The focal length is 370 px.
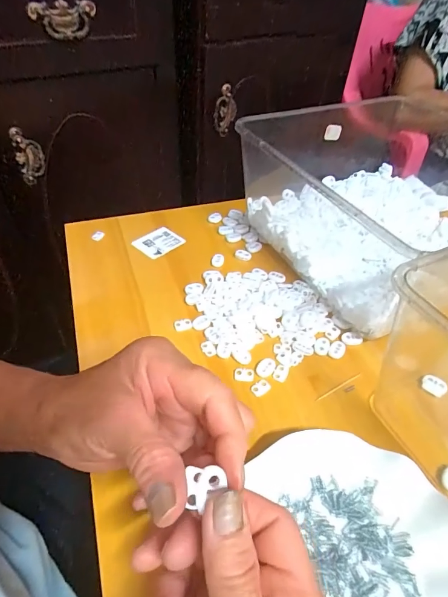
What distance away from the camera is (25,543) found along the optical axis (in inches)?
9.35

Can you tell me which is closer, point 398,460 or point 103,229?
point 398,460

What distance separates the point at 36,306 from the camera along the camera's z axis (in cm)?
73.0

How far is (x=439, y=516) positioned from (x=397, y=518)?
0.03 metres

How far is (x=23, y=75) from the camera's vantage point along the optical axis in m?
0.54

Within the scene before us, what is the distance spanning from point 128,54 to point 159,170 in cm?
31.3

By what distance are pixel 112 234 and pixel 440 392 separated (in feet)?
1.43

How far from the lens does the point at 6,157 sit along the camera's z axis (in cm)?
59.1

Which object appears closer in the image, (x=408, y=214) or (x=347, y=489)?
(x=347, y=489)

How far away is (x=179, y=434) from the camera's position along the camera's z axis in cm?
21.7

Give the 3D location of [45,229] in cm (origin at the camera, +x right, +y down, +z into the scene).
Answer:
(-31.7, -12.1, 66.4)

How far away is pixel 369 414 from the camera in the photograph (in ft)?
1.13

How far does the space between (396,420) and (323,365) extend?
81mm

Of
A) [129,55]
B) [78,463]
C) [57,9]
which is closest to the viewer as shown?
[78,463]

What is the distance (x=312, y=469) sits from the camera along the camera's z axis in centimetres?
29.1

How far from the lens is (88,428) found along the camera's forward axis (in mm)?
189

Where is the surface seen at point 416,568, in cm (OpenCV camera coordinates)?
(13.2, 18.6, 25.4)

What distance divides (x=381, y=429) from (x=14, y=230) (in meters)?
0.63

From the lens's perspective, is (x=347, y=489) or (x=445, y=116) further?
(x=445, y=116)

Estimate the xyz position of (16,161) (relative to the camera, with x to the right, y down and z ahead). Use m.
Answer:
(-0.333, -0.219, 0.601)

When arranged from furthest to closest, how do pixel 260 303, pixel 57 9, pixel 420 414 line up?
pixel 57 9, pixel 260 303, pixel 420 414

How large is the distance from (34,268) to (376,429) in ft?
2.07

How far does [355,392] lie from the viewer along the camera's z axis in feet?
1.18
